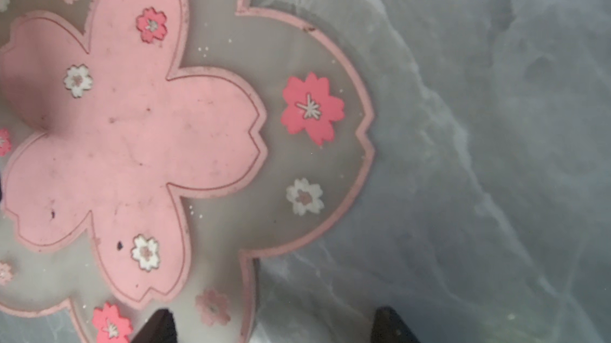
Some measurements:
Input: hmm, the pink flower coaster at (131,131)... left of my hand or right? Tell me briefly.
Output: Relative to the gripper, the pink flower coaster at (131,131) is on the left.
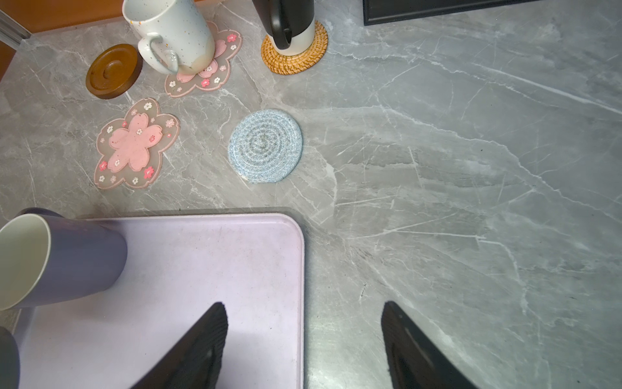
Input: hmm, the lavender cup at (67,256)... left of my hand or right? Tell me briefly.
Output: Relative to the gripper, the lavender cup at (67,256) is on the left.
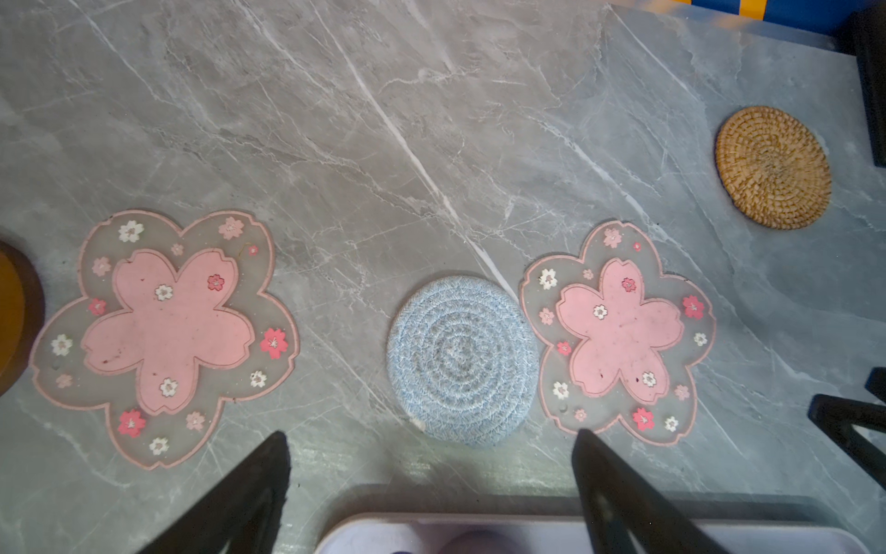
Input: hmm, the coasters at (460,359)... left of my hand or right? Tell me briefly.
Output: Relative to the gripper, the coasters at (460,359) is on the right.
